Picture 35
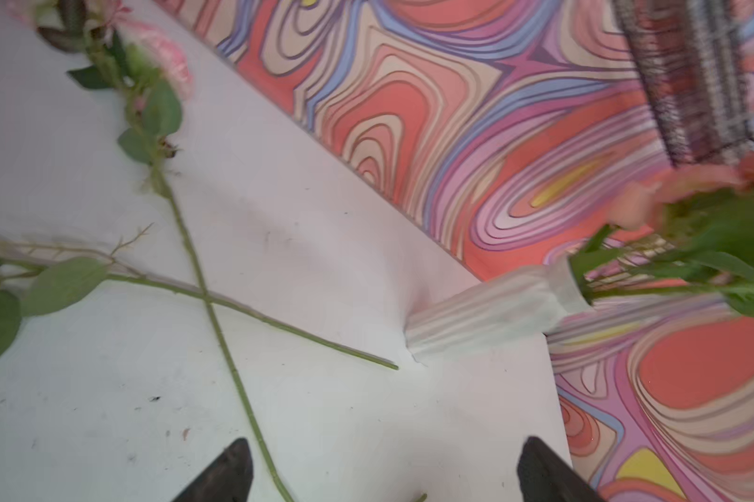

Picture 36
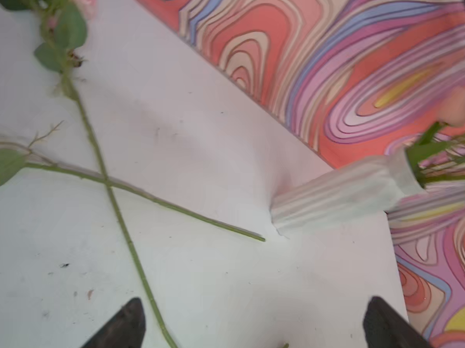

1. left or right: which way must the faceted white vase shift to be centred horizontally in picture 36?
left
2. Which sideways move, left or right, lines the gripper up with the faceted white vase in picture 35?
right
